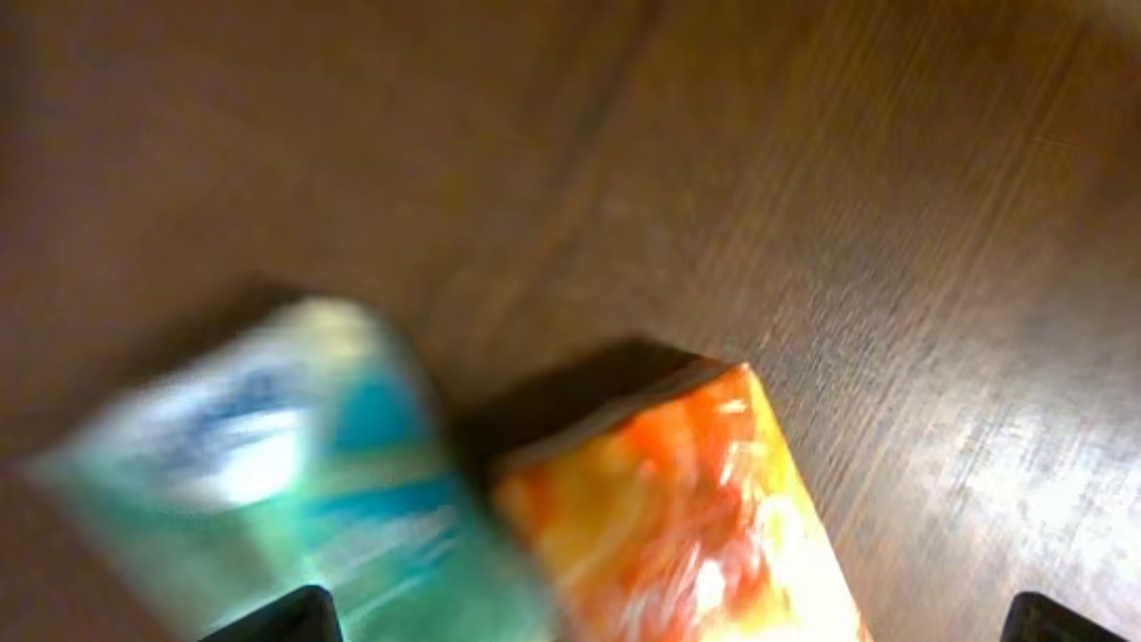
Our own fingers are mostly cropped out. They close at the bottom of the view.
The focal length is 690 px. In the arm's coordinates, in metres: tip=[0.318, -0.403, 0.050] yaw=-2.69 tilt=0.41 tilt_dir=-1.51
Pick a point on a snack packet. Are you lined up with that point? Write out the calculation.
Snack packet: pixel (657, 506)
Going straight down, the gripper lands at: (640, 558)
Offset right in the image ≈ 0.003 m
Offset up in the image ≈ 0.010 m
Image right, in the arm's axes = (cos(yaw), sin(yaw)) = (cos(-2.69), sin(-2.69)) = (-0.900, -0.436)
Image up, in the arm's axes = (-sin(yaw), cos(yaw)) = (0.436, -0.900)
Move = offset right × image right + offset up × image up = 0.003 × (-0.900, -0.436) + 0.010 × (0.436, -0.900) = (0.002, -0.010) m
New position = tip + move = (0.318, -0.403) + (0.002, -0.010) = (0.320, -0.413) m
Distance to move = √(0.002² + (-0.010)²) = 0.010 m
Lined up (within 0.02 m)? 0.010 < 0.02, so yes
